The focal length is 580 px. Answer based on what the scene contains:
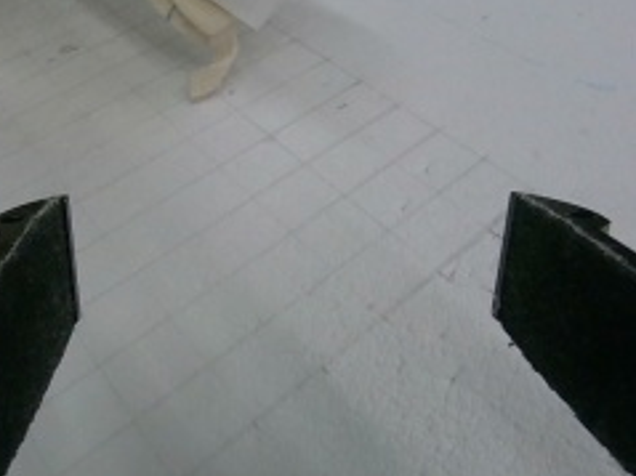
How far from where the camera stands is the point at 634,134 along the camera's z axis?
0.220m

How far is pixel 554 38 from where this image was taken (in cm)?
25.4

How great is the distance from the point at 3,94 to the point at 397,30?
172mm

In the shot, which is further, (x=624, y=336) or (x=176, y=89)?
(x=176, y=89)

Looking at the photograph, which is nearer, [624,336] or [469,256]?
[624,336]

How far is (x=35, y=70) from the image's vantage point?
23.4 cm

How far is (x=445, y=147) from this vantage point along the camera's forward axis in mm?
213

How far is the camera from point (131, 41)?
24.8cm

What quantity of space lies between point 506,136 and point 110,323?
151 millimetres

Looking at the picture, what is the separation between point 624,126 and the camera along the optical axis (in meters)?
0.223

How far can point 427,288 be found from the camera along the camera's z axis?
177 millimetres

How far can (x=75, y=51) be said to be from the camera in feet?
0.795

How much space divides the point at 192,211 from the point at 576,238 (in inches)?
5.06

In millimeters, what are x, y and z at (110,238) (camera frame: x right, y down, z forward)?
(-68, 0, 182)

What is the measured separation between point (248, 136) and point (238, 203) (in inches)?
1.28

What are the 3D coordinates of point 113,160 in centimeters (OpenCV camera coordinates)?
(-7.5, -2.8, 20.3)

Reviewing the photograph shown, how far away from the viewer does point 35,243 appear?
8.6 cm

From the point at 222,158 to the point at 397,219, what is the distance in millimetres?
65

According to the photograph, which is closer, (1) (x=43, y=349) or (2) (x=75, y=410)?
(1) (x=43, y=349)

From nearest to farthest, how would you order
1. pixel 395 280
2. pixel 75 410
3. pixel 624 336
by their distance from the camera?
pixel 624 336 < pixel 75 410 < pixel 395 280

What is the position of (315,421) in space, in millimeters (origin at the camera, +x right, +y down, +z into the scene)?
(-1, 46, 151)

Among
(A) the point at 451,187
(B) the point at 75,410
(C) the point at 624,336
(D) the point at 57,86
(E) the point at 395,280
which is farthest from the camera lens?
(D) the point at 57,86
